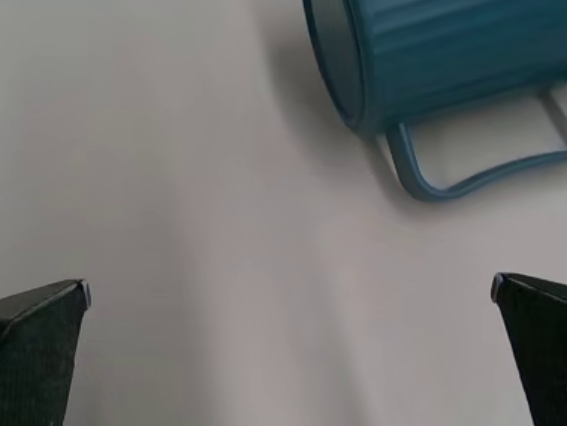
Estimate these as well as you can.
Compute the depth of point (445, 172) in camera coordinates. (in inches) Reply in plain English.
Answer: Point (445, 172) has a depth from the camera of 8.4 in.
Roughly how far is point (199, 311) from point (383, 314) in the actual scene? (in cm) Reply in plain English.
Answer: From point (199, 311) to point (383, 314) it is 6.3 cm.
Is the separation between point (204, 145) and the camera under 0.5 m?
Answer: Yes
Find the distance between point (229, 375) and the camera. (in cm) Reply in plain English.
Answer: Point (229, 375) is at a depth of 19.4 cm.
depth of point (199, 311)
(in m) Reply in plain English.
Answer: Measured from the camera, point (199, 311) is 0.202 m away.
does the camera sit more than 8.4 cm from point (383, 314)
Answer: Yes
